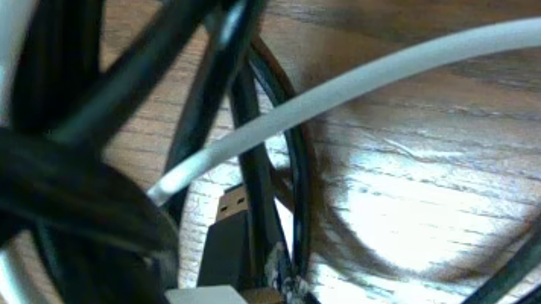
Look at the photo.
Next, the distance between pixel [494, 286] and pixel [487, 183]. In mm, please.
27 mm.
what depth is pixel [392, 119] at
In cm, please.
12.2 cm.
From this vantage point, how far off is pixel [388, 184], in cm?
12.8 cm.
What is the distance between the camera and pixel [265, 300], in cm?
9.9 cm.
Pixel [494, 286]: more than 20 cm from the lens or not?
No.
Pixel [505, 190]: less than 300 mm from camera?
Yes.
